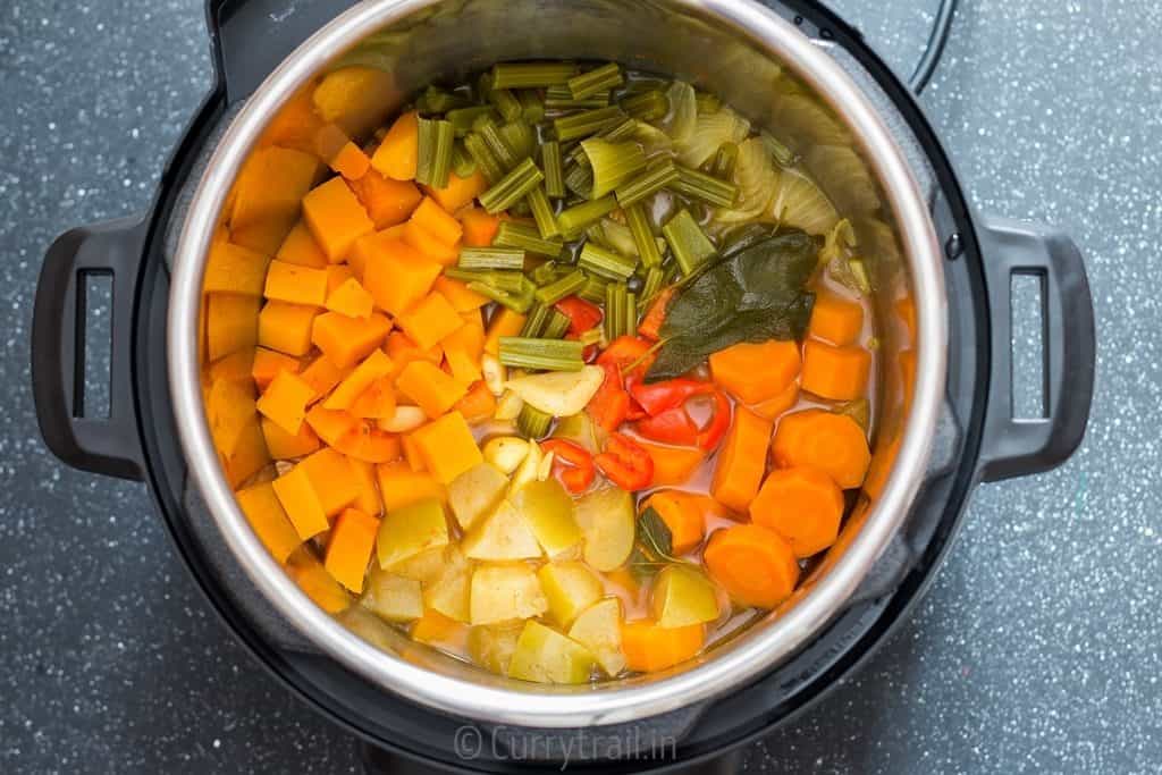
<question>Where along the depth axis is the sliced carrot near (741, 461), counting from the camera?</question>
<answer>21.6 inches</answer>
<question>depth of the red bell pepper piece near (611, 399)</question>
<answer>22.1 inches</answer>
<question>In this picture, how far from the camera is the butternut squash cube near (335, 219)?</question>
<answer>21.3 inches</answer>
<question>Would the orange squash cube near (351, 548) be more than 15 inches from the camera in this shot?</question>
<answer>yes</answer>
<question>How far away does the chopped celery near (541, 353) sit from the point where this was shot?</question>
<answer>21.9 inches</answer>
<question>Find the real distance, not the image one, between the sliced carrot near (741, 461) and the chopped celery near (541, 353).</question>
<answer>2.8 inches</answer>
